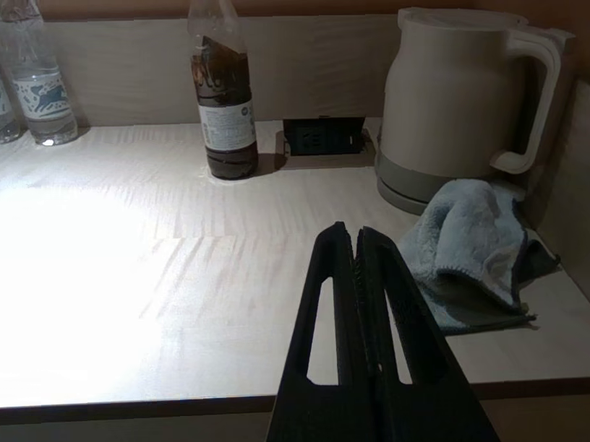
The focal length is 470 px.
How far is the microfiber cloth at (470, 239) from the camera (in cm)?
38.9
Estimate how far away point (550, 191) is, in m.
0.45
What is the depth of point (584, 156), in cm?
40.0
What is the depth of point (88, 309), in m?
0.40
